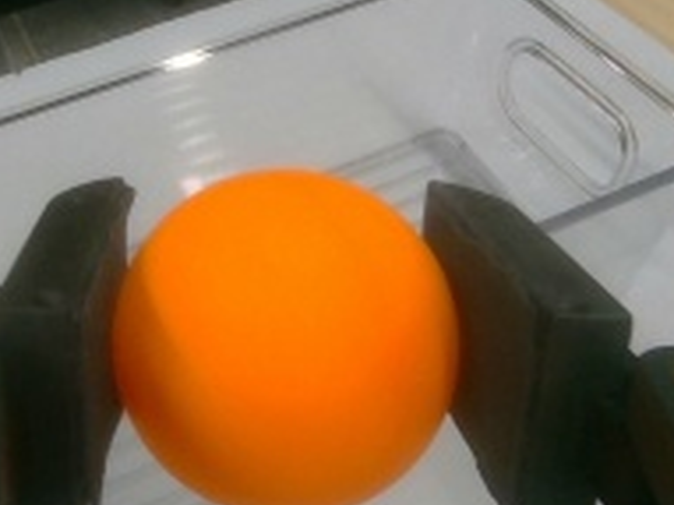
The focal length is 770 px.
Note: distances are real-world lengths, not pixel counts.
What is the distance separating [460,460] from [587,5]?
0.742 feet

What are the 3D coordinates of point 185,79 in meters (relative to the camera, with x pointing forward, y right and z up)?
(0.219, -0.045, 0.051)

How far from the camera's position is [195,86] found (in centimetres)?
22.3

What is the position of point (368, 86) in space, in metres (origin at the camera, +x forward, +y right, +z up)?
(0.264, 0.010, 0.057)

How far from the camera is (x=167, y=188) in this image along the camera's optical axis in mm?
251

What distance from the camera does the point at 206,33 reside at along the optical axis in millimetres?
335

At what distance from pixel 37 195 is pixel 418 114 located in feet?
0.466

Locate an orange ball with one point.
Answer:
[287, 365]

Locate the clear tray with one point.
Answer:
(591, 118)

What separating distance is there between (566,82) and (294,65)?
3.20 inches

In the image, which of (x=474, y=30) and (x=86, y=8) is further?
(x=86, y=8)

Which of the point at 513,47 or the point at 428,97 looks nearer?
the point at 513,47

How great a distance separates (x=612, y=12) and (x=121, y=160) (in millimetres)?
237

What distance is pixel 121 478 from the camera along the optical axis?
0.213m

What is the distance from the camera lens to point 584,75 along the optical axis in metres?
0.233

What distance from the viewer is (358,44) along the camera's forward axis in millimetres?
245

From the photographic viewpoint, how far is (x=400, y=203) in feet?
0.920

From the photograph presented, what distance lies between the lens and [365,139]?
0.938ft
